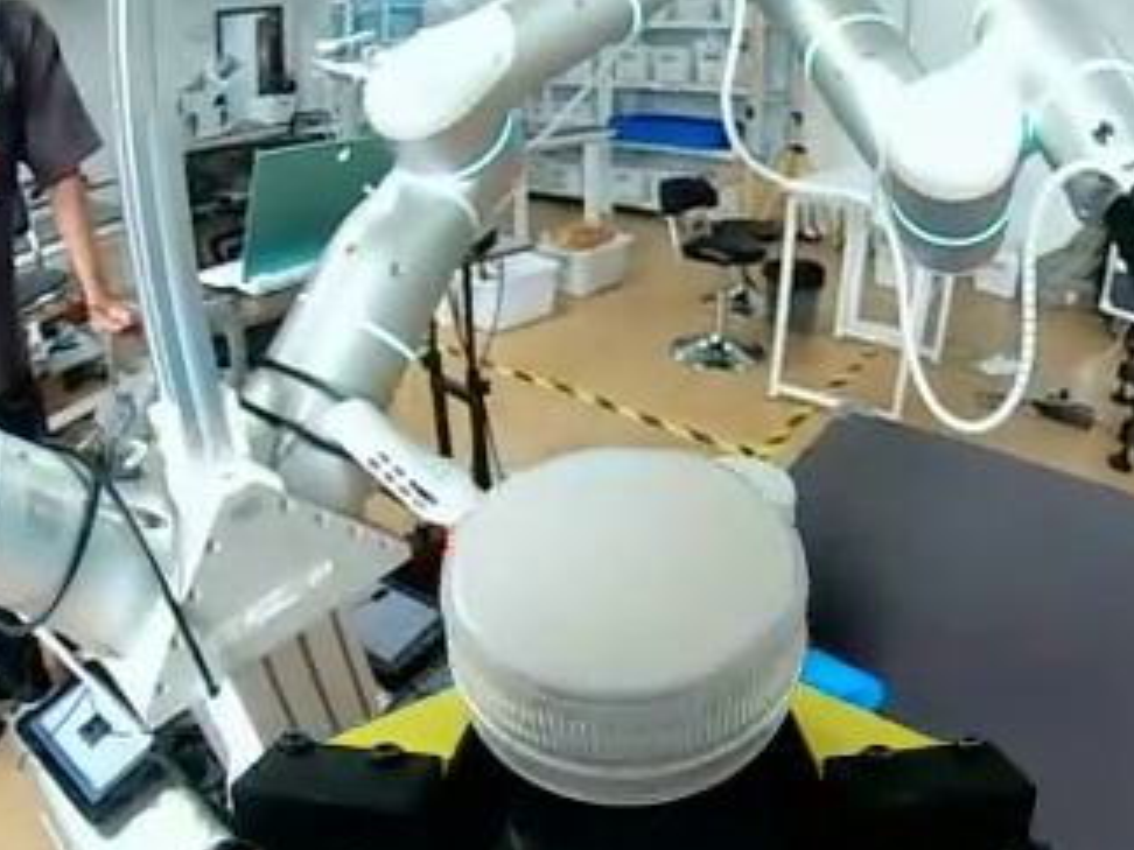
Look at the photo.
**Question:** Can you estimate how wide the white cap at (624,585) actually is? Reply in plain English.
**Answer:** The real-world width of the white cap at (624,585) is close to 0.038 metres.

